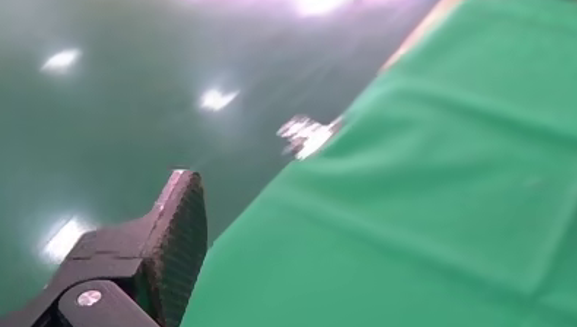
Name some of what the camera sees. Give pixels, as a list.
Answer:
- green cloth (506,222)

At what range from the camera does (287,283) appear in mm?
631

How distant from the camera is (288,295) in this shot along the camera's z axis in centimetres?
62.1

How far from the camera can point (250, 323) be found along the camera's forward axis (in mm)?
598

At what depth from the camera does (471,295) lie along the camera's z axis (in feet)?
1.99
